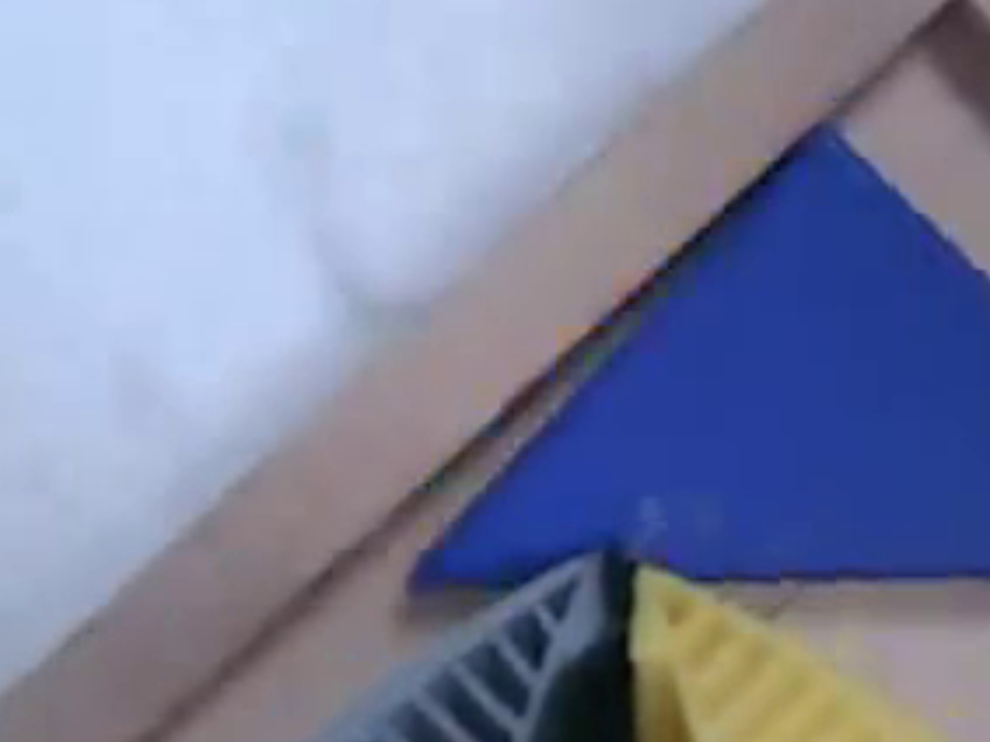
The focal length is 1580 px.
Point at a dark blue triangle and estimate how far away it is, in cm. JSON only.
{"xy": [848, 411], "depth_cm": 12.8}
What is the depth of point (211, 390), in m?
0.132
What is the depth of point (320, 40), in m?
0.130
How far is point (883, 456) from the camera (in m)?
0.128
